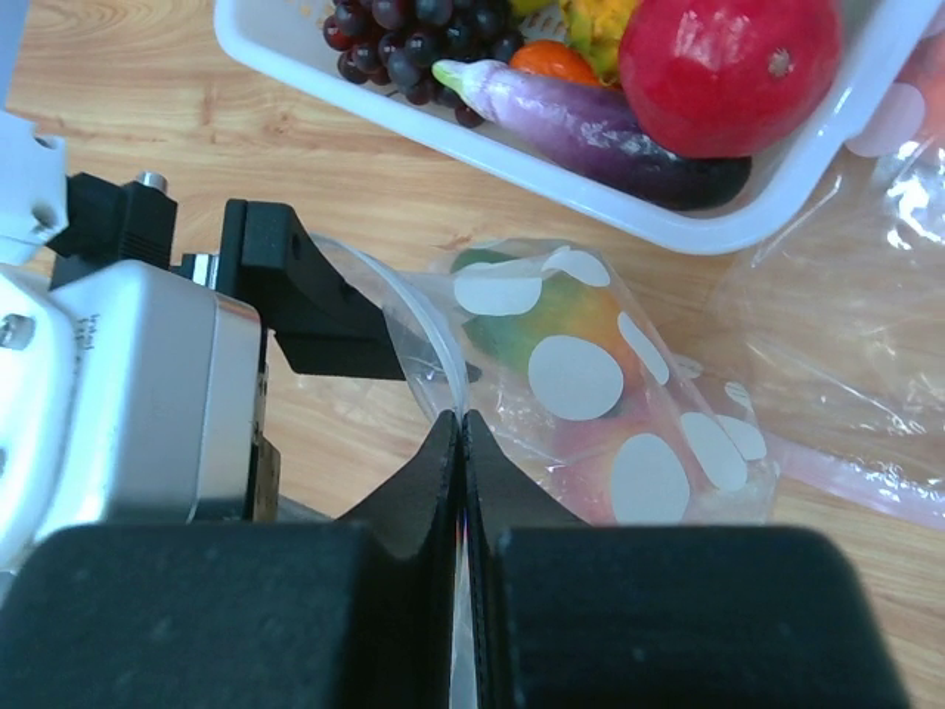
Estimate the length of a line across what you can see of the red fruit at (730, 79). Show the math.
Actual size ~ 7.1 cm
Opposite edges: (620, 79), (833, 79)
Size in the image = 833 - 620 = 213 px
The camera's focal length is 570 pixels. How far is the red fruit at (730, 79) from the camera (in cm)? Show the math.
Depth = focal length * actual size / size in the image = 570 * 7.1 / 213 = 19.0 cm
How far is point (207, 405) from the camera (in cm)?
8.8
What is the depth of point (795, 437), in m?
0.285
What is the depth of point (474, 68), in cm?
30.0
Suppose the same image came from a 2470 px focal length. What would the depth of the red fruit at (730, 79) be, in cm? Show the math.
Depth = focal length * actual size / size in the image = 2470 * 7.1 / 213 = 82.3 cm
